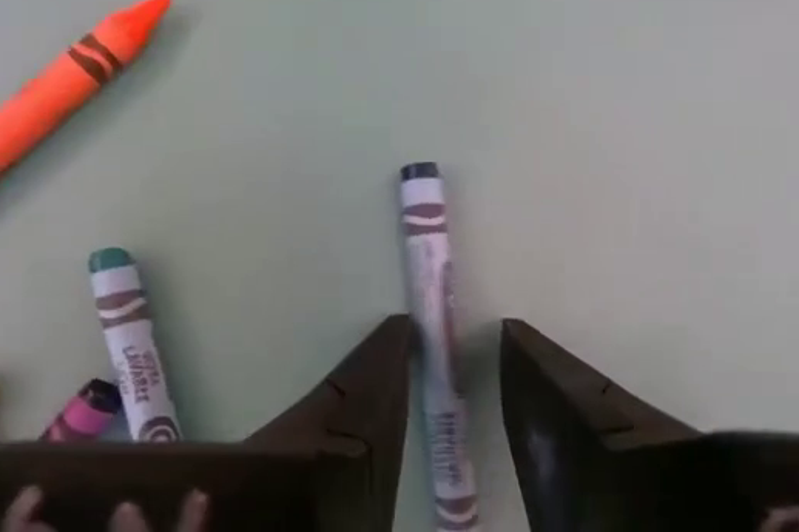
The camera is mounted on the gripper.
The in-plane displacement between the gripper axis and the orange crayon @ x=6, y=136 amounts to 3.2 inches to the left and 1.7 inches up.
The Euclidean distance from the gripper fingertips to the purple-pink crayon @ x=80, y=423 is 2.8 inches.
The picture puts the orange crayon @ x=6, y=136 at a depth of 3.6 inches.
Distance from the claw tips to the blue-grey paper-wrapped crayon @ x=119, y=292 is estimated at 2.6 inches.
